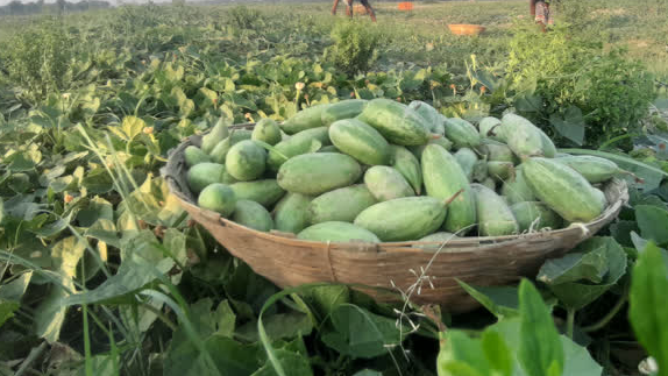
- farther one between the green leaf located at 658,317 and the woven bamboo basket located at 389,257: The woven bamboo basket
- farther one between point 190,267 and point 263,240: Point 190,267
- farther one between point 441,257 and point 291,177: Point 291,177
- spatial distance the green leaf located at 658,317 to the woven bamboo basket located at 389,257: 371mm
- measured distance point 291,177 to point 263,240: 137mm
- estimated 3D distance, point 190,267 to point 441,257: 384mm
